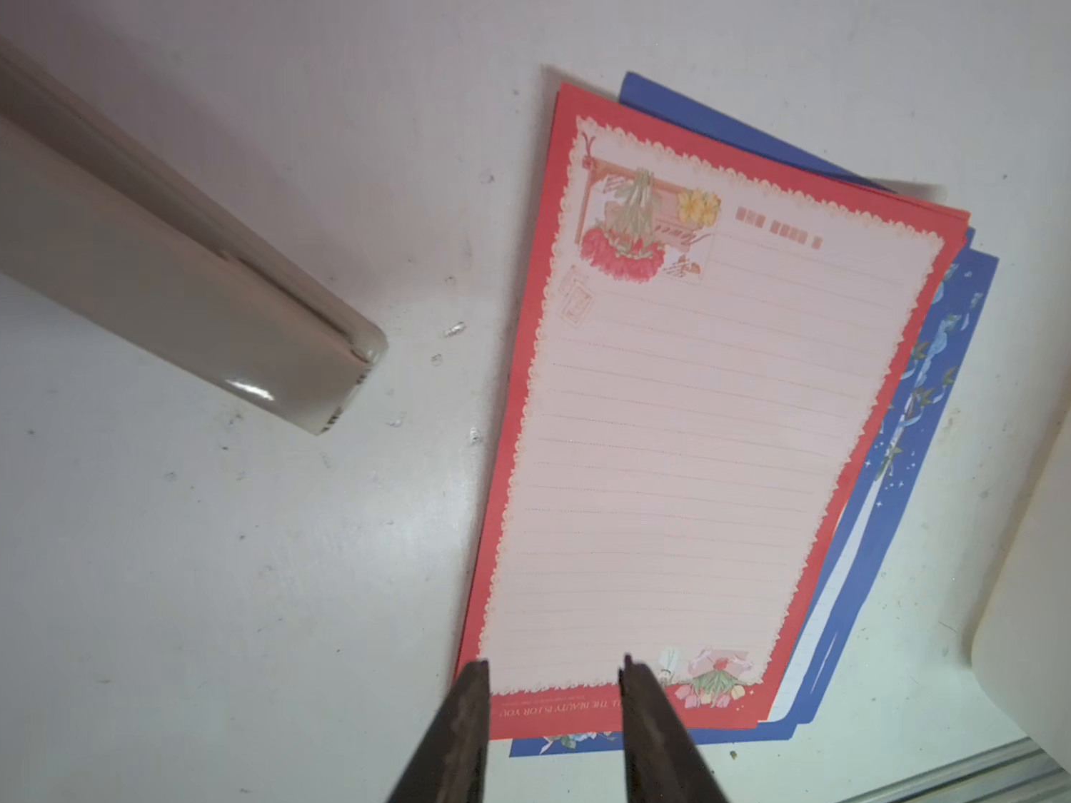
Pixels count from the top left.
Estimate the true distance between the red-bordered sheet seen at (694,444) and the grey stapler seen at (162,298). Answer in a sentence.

The grey stapler lies at a distance from the red-bordered sheet of about 17.9cm.

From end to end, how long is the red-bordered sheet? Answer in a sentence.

The longest side of the red-bordered sheet is approximately 25.1cm.

